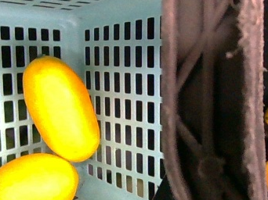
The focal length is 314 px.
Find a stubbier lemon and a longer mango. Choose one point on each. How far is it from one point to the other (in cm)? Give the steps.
Stubbier lemon: pixel (27, 191), depth ≈ 27.4 cm
Longer mango: pixel (61, 107), depth ≈ 29.0 cm
Gap across the image ≈ 7.7 cm
Depth gap = 29.0 - 27.4 = 1.6 cm
Straight-line distance = √(gap across the image² + depth gap²) = √(7.7² + 1.6²) = 7.9 cm
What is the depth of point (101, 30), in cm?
33.5
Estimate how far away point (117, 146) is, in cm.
32.8
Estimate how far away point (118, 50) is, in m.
0.317
